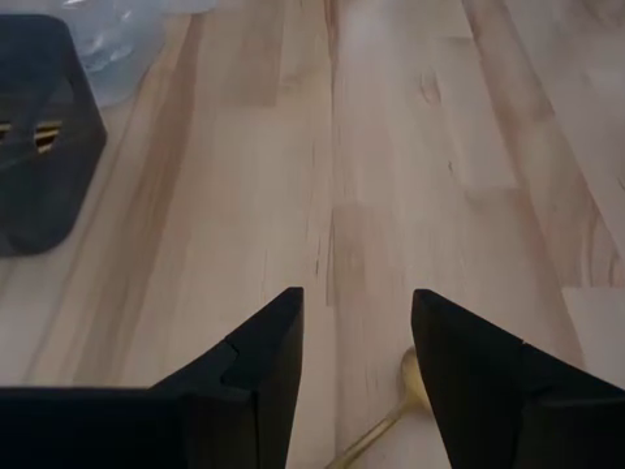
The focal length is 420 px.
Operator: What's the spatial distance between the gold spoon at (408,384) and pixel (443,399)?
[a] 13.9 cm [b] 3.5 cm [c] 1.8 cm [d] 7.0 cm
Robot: a
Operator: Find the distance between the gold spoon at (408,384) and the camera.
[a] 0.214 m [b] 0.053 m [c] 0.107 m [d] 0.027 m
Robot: a
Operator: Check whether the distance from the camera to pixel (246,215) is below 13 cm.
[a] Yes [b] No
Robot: b
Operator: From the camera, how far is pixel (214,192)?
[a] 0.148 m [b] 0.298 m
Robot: b
